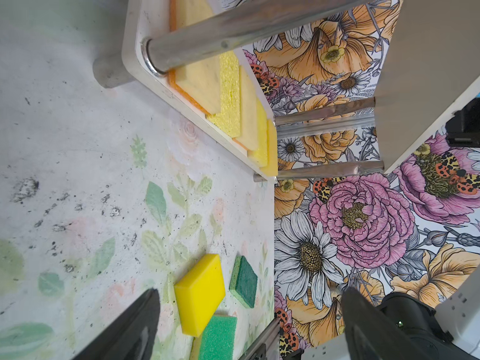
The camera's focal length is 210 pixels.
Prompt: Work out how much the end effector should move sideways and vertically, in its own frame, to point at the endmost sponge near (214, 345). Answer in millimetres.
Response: The gripper should go 60 millimetres left and 276 millimetres down.

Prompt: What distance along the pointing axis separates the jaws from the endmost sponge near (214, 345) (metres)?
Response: Approximately 0.125 metres.

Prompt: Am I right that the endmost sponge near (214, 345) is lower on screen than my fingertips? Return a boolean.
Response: True.

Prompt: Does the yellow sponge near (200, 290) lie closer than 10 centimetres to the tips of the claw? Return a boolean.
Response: False

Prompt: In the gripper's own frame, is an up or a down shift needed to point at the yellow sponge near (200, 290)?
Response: In gripper coordinates, the vertical direction toward the yellow sponge near (200, 290) is down.

